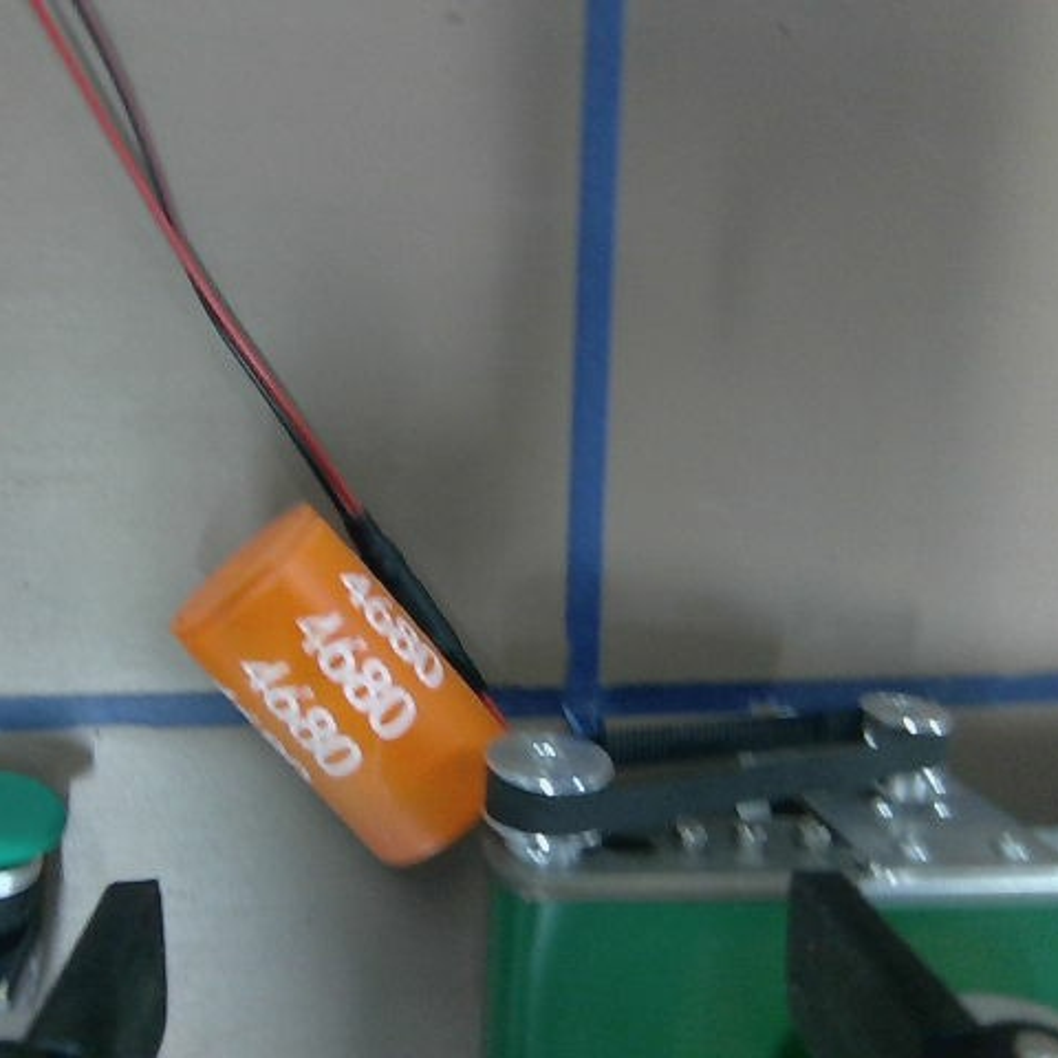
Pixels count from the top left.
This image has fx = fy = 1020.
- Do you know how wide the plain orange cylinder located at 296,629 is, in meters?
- Roughly 0.043 m.
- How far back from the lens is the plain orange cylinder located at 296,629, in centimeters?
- Roughly 23.1 cm.
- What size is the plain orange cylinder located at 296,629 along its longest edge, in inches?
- Roughly 3.4 in.
